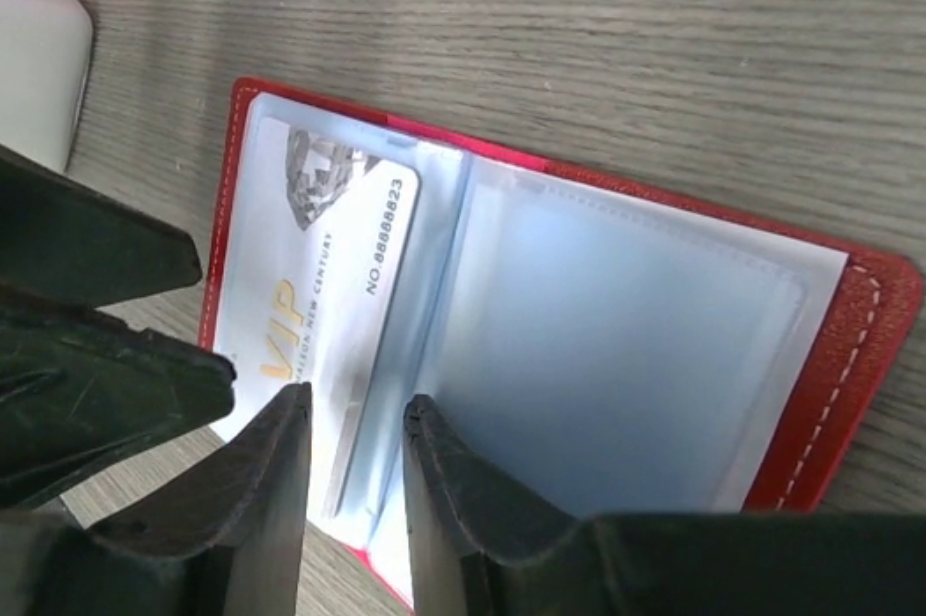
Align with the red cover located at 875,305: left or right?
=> right
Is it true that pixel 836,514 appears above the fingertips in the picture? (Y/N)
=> N
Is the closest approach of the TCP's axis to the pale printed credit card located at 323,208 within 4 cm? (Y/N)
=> Y
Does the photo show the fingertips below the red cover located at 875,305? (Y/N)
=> Y
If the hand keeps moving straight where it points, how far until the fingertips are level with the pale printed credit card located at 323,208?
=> roughly 3.8 cm
